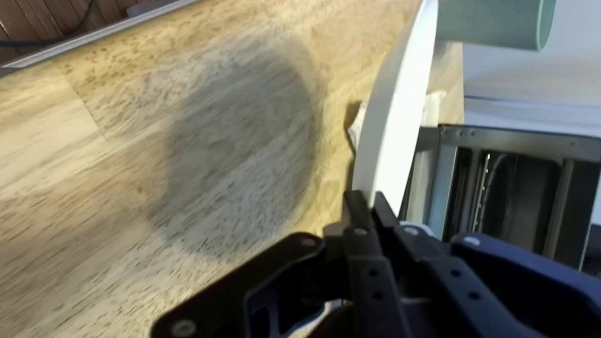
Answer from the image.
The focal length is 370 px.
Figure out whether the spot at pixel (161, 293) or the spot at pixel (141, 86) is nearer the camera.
the spot at pixel (141, 86)
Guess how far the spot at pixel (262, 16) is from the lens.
27.5 cm
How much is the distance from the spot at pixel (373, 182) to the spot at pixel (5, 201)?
17.2 cm
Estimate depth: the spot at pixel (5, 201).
17.5 cm
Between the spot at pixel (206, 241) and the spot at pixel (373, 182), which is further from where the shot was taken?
the spot at pixel (206, 241)
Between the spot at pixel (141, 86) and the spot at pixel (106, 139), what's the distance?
3.7 cm
